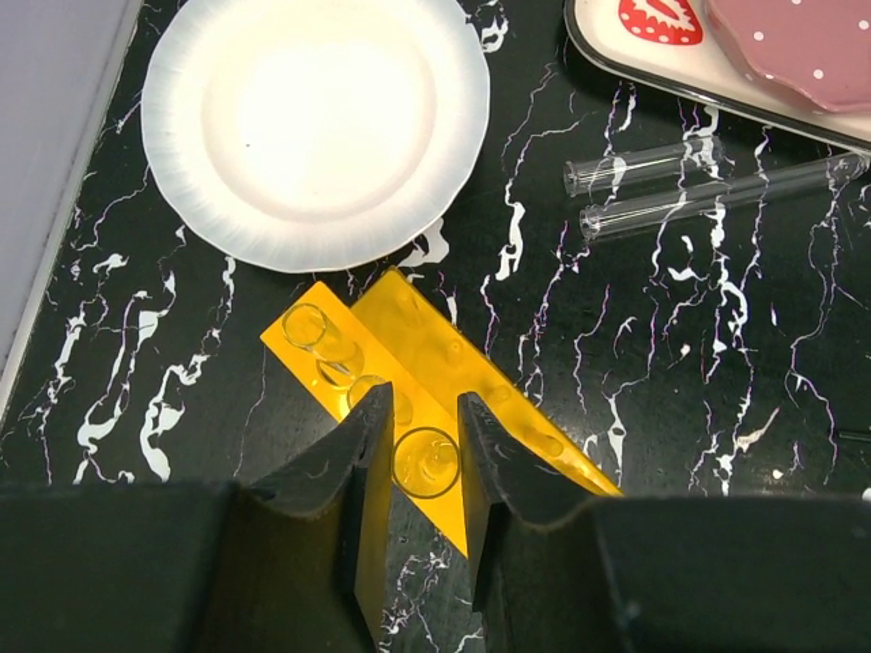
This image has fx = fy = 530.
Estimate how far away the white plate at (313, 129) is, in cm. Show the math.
Physical span: about 20.1 cm
Opposite edges: (143, 136), (482, 136)
Apparent span = 482 - 143 = 339 px
Distance = focal length * physical span / apparent span = 530 * 20.1 / 339 = 31.4 cm
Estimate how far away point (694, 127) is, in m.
0.34
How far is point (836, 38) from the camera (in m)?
0.33
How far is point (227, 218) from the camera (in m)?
0.31
